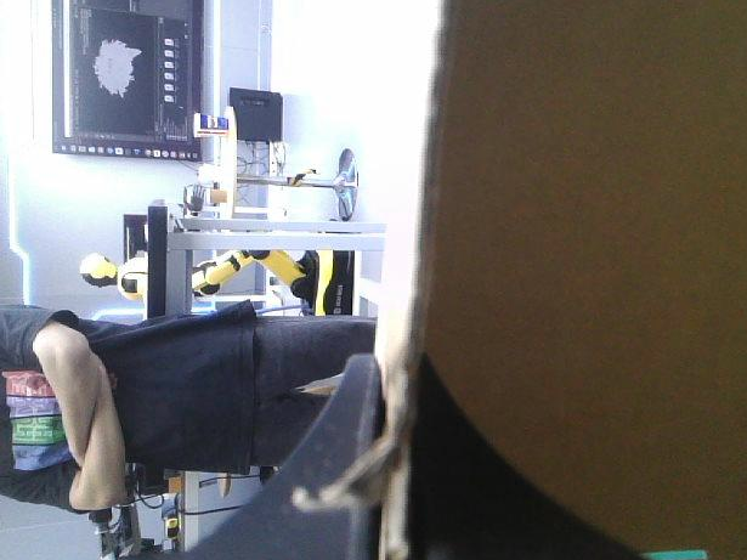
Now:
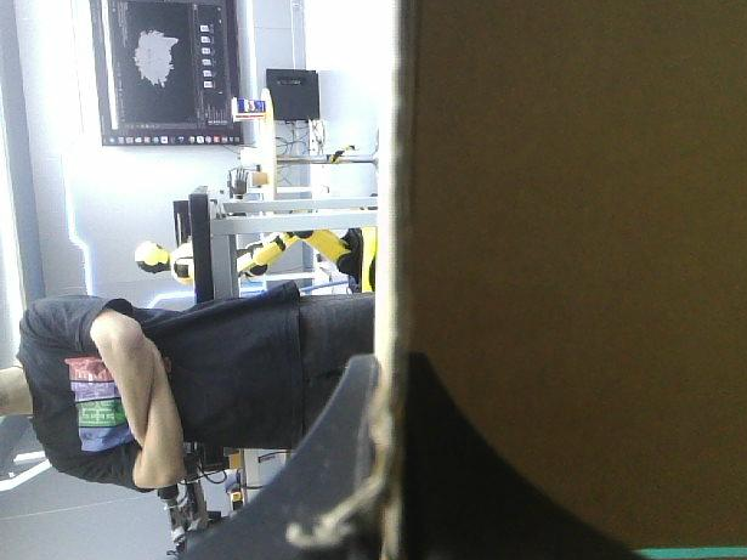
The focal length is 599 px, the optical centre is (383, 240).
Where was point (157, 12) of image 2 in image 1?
[121, 22]
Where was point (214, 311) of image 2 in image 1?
[166, 327]
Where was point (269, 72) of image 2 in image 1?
[232, 91]
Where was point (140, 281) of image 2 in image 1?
[82, 295]
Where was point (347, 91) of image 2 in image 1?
[311, 115]
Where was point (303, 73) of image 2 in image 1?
[267, 94]
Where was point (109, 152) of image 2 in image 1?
[60, 160]
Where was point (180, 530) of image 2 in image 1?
[110, 556]
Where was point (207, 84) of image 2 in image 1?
[168, 98]
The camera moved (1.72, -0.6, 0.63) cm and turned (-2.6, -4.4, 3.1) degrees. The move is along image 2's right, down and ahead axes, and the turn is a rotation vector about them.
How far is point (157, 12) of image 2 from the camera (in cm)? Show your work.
Match in image 1: (121, 22)
Lens distortion: small
Corrected for the turn = (121, 22) rotated by (2.6, 4.4, -3.1) degrees = (158, 11)
Parallax in x = 158 - 157 = 1 px, too small to triangulate
Depth by eye ~ 448.1 cm
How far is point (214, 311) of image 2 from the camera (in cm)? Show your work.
Match in image 1: (166, 327)
Lens distortion: small
Corrected for the turn = (166, 327) rotated by (2.6, 4.4, -3.1) degrees = (222, 308)
Parallax in x = 222 - 214 = 8 px, too small to triangulate
Depth by eye ~ 126.5 cm
